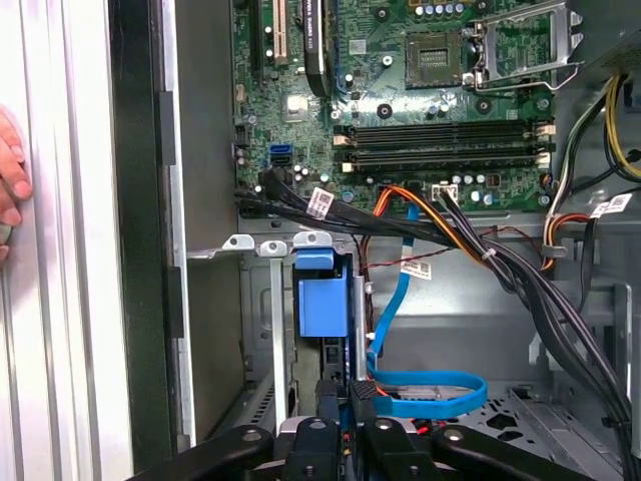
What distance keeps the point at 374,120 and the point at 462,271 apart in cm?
14.3

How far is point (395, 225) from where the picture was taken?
25.6cm

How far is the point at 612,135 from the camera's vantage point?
0.27 meters

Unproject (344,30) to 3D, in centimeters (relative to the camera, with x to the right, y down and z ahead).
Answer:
(2.0, -17.1, 31.3)

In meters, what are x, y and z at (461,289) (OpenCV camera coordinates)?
(0.119, 0.036, 0.332)

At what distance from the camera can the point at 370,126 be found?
0.31m

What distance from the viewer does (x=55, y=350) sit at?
1.218ft

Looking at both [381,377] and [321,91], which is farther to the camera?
[321,91]

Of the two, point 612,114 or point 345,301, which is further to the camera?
point 612,114

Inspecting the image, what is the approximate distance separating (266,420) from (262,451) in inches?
6.54

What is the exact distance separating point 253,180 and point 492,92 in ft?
0.65

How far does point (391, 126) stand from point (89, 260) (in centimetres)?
29.3

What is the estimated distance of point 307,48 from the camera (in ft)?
0.81

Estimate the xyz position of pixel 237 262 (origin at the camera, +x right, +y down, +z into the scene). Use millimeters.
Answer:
(-68, 13, 336)

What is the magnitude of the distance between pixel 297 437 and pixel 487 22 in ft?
1.05

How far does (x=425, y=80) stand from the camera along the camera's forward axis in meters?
0.31

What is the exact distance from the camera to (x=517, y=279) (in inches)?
9.88

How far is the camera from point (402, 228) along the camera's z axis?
25.8 cm

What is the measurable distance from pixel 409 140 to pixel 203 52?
0.518 feet

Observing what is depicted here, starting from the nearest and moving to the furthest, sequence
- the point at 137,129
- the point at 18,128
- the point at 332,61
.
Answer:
the point at 137,129, the point at 332,61, the point at 18,128

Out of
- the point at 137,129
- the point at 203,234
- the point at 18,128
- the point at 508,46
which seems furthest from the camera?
the point at 18,128

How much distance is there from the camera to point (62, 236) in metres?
0.37

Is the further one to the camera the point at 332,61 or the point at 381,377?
the point at 332,61
